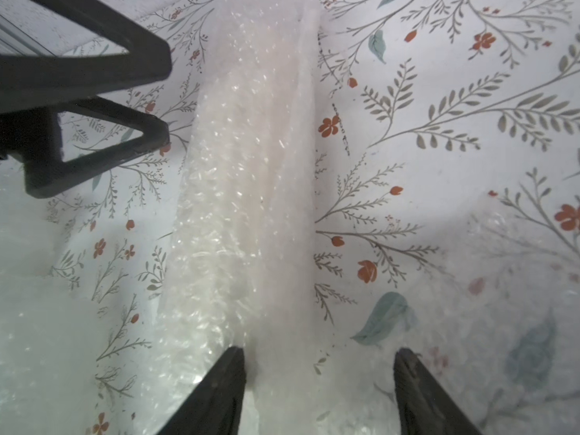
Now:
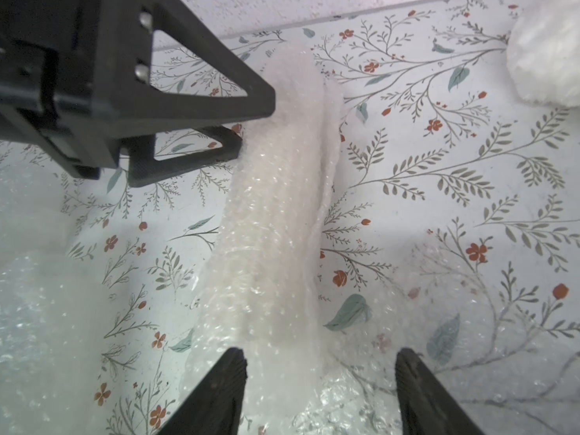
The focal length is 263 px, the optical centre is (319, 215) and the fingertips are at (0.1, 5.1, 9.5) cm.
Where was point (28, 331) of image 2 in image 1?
out of view
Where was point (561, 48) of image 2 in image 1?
out of view
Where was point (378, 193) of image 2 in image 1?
[410, 148]
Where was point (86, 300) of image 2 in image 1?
[59, 325]
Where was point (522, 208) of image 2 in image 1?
out of view
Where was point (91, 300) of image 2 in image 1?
[68, 323]
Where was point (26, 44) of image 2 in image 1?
out of view
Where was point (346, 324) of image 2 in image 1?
[380, 335]
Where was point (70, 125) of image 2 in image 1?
out of view
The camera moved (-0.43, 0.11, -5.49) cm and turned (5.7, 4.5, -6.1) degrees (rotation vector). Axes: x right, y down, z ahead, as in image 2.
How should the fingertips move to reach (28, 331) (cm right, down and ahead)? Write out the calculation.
Match in image 1: out of view, so can't triangulate
Depth ≈ 16.9 cm
Right of the camera ≈ -18.7 cm
Down from the camera ≈ 7.0 cm
Offset = (right, down, depth) - fingertips = (-18.7, 7.0, 16.9) - (0.1, 5.1, 9.5) = (-18.8, 1.9, 7.4) cm
Is that point where the fingertips would close? no
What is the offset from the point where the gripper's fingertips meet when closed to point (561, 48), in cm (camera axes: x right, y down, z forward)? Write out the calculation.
Match in image 1: out of view, so can't triangulate
Depth ≈ 16.7 cm
Right of the camera ≈ 15.4 cm
Down from the camera ≈ -9.9 cm
Offset = (right, down, depth) - fingertips = (15.4, -9.9, 16.7) - (0.1, 5.1, 9.5) = (15.3, -15.0, 7.2) cm
Is that point where the fingertips would close? no
